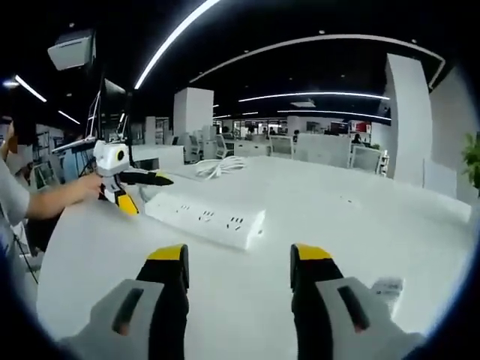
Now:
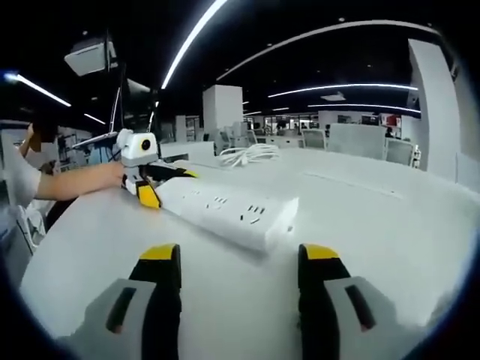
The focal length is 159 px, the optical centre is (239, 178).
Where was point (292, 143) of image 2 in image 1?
[261, 149]
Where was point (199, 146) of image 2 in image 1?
[169, 150]
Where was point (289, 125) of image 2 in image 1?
[257, 130]
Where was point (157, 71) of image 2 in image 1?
[133, 71]
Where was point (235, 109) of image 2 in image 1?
[206, 112]
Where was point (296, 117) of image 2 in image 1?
[265, 121]
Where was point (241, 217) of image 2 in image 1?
[228, 227]
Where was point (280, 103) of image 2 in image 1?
[250, 107]
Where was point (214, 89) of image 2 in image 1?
[186, 92]
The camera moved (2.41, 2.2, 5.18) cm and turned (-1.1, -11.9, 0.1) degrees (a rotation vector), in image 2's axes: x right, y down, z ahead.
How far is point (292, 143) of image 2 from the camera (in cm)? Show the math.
Match in image 1: (261, 149)
Lens distortion: small
Without the rotation = (261, 149) rotated by (1.1, 11.9, -0.1) degrees = (296, 144)
Shift in x = 296 - 292 = 4 px, too small to triangulate
Estimated depth ≈ 276.1 cm
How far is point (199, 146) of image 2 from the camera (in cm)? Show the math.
Match in image 1: (169, 150)
Lens distortion: too large to triangulate
Estimated depth ≈ 233.2 cm
